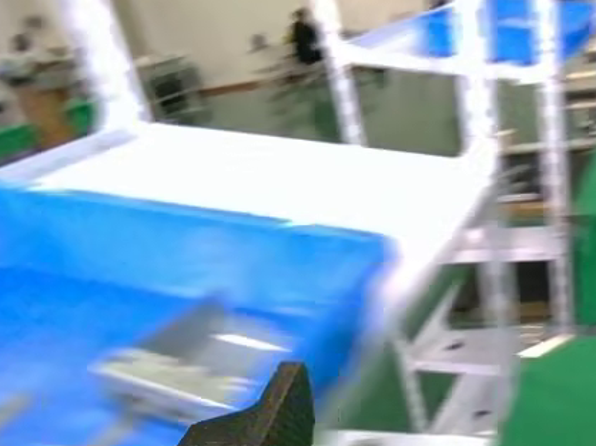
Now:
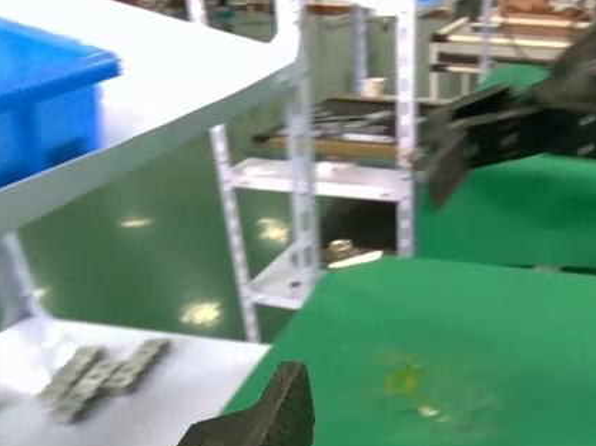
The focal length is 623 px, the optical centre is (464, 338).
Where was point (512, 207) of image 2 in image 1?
out of view
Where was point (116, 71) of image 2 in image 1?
[388, 249]
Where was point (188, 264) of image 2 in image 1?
hidden
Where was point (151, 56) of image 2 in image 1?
[368, 191]
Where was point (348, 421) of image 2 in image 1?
out of view
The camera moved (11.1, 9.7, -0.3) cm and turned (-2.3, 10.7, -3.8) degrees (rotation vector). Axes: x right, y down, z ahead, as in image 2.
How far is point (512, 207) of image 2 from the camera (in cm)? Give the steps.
Match in image 1: out of view, so can't triangulate
Estimated depth ≈ 168.0 cm
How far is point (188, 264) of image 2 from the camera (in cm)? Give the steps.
Match in image 1: hidden, so can't triangulate
Estimated depth ≈ 252.9 cm
